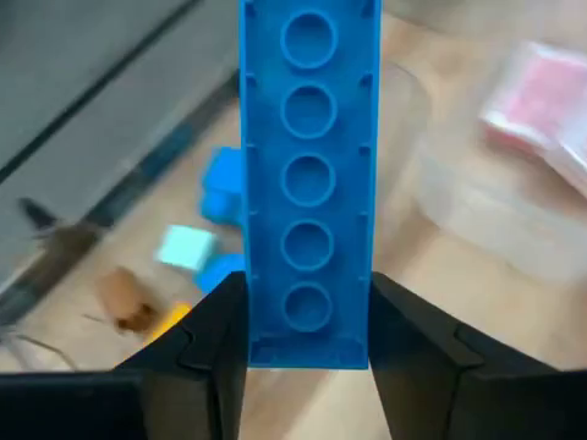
The camera sees the spot at pixel <54, 215> at a depth of 323mm.
The vector from the spot at pixel <553, 281> to the long blue brick at pixel <307, 172> has a length of 247mm.
The spot at pixel <380, 304> and the spot at pixel <10, 22> sit about 2881mm from each other.
As for the long blue brick at pixel <307, 172> and the spot at pixel <23, 130>, the farther away is the spot at pixel <23, 130>.
